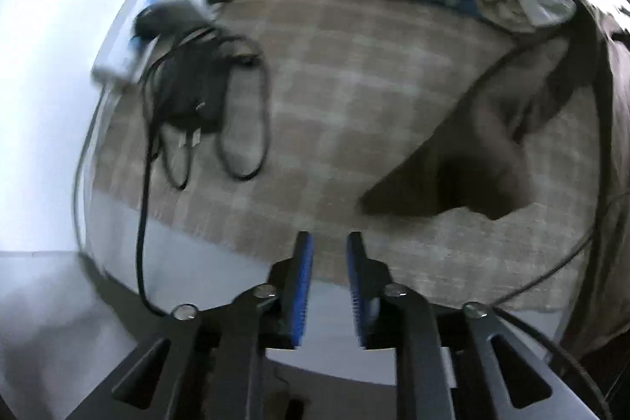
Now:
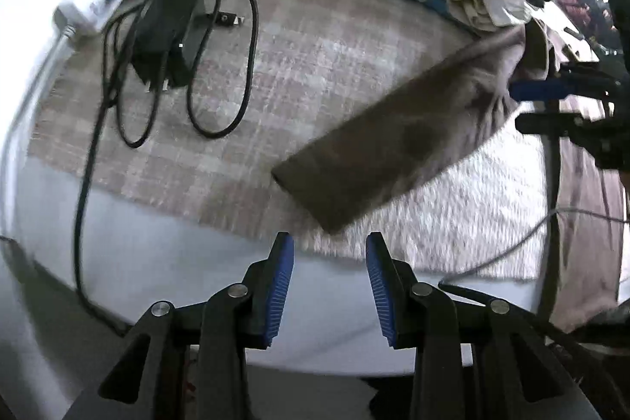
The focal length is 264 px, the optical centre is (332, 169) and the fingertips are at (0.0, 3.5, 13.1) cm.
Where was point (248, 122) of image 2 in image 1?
[273, 164]
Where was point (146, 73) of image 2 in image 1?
[181, 125]
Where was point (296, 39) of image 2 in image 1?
[317, 74]
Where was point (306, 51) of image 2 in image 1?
[327, 87]
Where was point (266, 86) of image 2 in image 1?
[288, 128]
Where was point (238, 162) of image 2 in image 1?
[266, 201]
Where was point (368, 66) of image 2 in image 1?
[391, 96]
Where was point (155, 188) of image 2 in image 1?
[198, 222]
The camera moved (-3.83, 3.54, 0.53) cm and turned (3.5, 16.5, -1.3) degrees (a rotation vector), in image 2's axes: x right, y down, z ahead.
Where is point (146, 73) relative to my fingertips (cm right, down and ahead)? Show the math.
Same point in image 1: (181, 125)
Lens distortion: too large to triangulate
Depth ≈ 13.2 cm
Right of the camera ≈ -12.0 cm
Down from the camera ≈ -6.2 cm
From the fingertips = (right, down, depth) − fingertips = (-12.0, -6.2, 13.2) − (0.0, 3.5, 13.1) = (-12.0, -9.7, 0.1) cm
Between the fingers? no
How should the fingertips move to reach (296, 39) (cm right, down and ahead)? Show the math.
Same point in image 1: (317, 74)
Lens distortion: significant, but it mostly cancels in the depth
With the camera's turn undone = (317, 74) rotated by (-3.5, -16.5, 1.3) degrees = (240, 86)
Parallax in x = 240 − 296 = -56 px
Pixels from centre = 240 − 332 = -92 px
Depth = (focal length × move right − pixels from centre × move ahead) ÷ parallax = (264 × (-3.83) − (-92) × 0.53) ÷ (-56) = (-1011.12 − (-48.76)) ÷ (-56) = -962.36 ÷ (-56) = 17.2 cm
Right of the camera ≈ -2.5 cm
Down from the camera ≈ -9.3 cm
From the fingertips = (right, down, depth) − fingertips = (-2.5, -9.3, 17.2) − (0.0, 3.5, 13.1) = (-2.5, -12.8, 4.1) cm
Between the fingers? no
